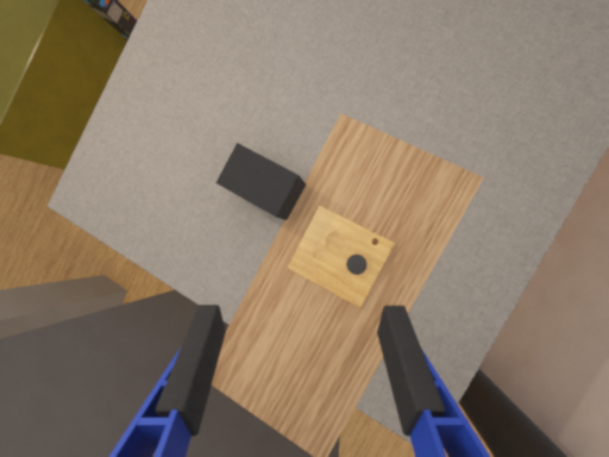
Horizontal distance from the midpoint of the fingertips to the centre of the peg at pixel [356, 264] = 1.1 inches
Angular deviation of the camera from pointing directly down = 10°
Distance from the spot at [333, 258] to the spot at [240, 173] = 7.3 inches
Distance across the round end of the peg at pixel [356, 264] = 1.2 inches
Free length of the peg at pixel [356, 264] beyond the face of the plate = 0.3 inches
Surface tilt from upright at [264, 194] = 90°
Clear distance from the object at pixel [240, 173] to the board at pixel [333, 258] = 1.4 inches
